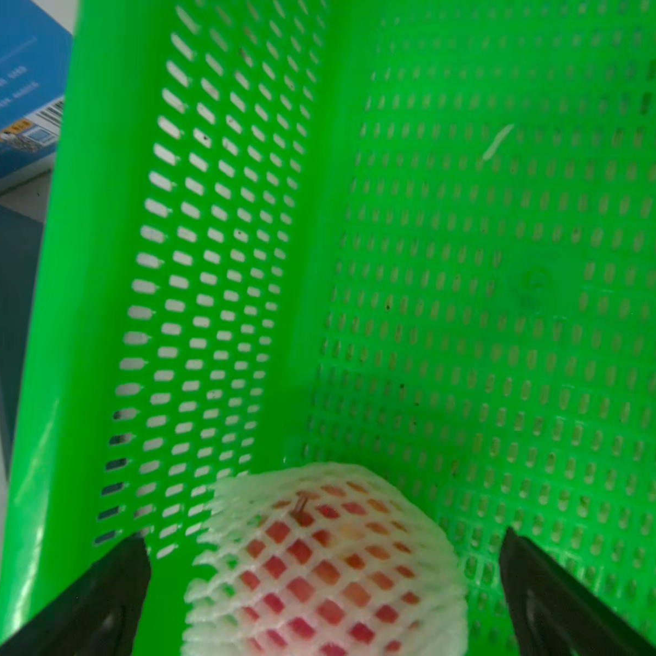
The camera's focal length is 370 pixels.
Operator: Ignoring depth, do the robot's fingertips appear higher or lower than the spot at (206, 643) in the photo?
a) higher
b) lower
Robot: a
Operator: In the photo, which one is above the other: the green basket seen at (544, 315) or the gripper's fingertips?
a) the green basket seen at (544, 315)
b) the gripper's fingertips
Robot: a
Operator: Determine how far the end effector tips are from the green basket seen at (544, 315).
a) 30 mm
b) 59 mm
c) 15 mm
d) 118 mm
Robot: d
